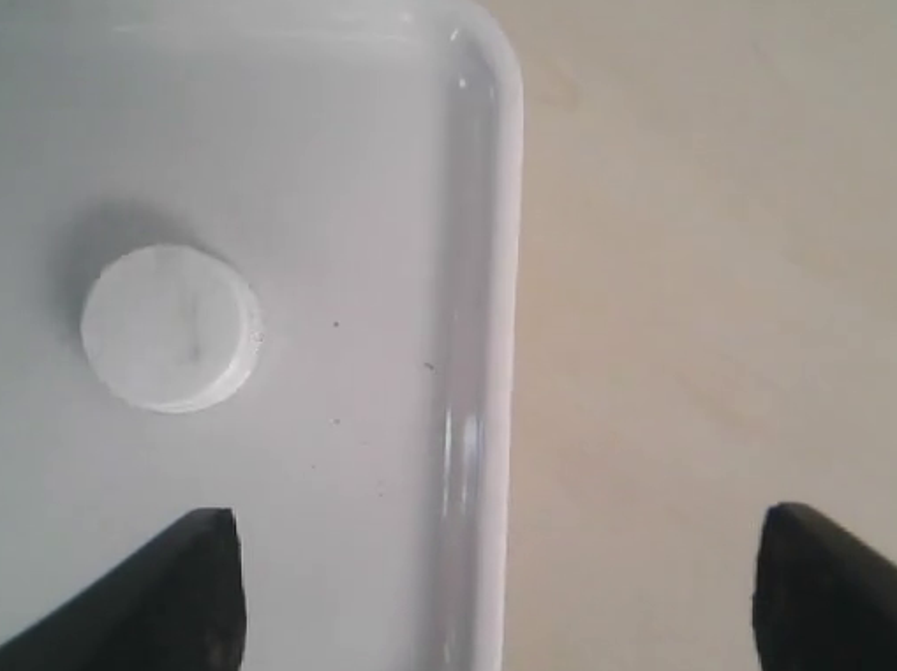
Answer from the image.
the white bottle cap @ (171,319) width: 1.7 inches
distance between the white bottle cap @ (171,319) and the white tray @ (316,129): 2.4 inches
